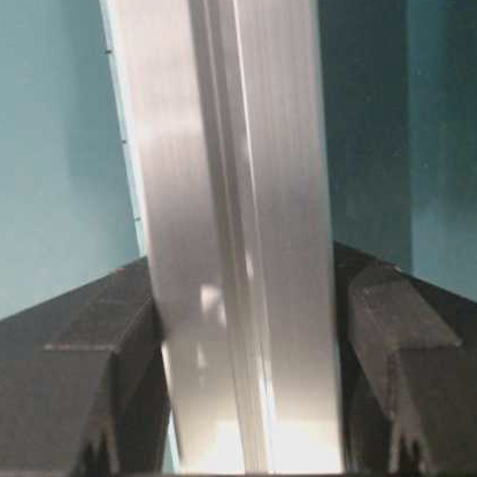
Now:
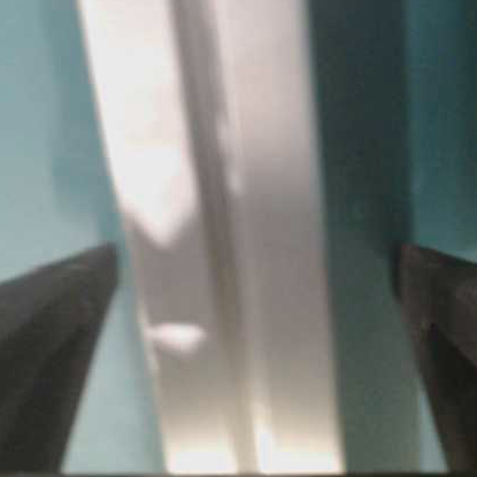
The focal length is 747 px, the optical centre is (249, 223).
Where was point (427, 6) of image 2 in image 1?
[416, 9]
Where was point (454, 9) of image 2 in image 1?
[442, 13]
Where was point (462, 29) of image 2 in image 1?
[450, 32]
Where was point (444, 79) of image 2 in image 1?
[432, 81]
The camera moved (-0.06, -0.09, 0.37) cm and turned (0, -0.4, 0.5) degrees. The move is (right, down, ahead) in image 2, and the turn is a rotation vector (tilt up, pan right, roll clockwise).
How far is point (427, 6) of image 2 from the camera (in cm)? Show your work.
Match in image 1: (416, 9)
Lens distortion: small
With the camera's turn undone = (416, 9) rotated by (0, 0.4, -0.5) degrees = (420, 7)
Shift in x = 420 - 427 = -7 px, too small to triangulate
Estimated depth ≈ 14.8 cm
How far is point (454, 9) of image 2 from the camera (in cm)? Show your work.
Match in image 1: (442, 13)
Lens distortion: small
With the camera's turn undone = (442, 13) rotated by (0, 0.4, -0.5) degrees = (446, 11)
Shift in x = 446 - 454 = -8 px, too small to triangulate
Estimated depth ≈ 14.8 cm
